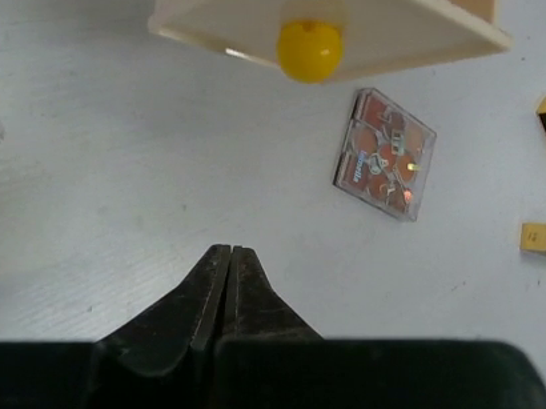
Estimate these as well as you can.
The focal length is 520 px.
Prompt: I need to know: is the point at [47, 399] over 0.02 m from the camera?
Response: yes

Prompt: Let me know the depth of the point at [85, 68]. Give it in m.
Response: approximately 0.224 m

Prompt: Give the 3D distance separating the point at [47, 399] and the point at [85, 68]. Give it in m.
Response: approximately 0.216 m

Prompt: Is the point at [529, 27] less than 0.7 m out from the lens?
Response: yes

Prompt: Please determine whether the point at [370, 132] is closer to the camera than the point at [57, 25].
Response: no

